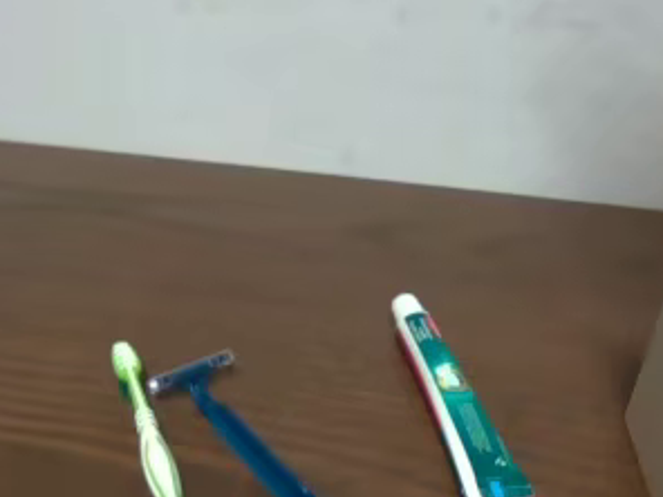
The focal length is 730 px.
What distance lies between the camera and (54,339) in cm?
40.4

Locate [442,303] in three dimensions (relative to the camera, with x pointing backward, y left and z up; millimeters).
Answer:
(-455, -70, -35)

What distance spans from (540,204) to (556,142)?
0.171 feet

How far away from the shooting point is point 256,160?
632 millimetres

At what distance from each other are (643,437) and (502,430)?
67mm

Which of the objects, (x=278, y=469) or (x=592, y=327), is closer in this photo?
(x=278, y=469)

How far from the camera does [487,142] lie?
0.595 m

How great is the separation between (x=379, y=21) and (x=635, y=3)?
188mm

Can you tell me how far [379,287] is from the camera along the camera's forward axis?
468mm

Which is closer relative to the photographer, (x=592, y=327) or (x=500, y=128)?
(x=592, y=327)

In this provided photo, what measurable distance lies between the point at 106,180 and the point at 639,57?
1.392ft

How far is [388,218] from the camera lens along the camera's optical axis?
56.0 cm

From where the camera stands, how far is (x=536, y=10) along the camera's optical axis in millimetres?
540

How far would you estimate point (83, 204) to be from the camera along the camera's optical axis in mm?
551

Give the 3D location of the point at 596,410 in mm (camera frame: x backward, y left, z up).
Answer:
(-370, -140, -85)

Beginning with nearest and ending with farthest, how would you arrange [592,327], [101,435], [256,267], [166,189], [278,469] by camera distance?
[278,469] → [101,435] → [592,327] → [256,267] → [166,189]

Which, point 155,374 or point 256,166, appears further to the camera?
point 256,166

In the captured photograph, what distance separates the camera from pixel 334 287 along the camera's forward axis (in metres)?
0.466

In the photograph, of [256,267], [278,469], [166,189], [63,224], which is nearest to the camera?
[278,469]

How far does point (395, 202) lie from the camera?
585 mm

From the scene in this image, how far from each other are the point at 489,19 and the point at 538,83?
64 millimetres

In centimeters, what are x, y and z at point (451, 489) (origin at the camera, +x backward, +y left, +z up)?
(-31.9, -5.4, -10.8)

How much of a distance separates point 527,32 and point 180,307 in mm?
328
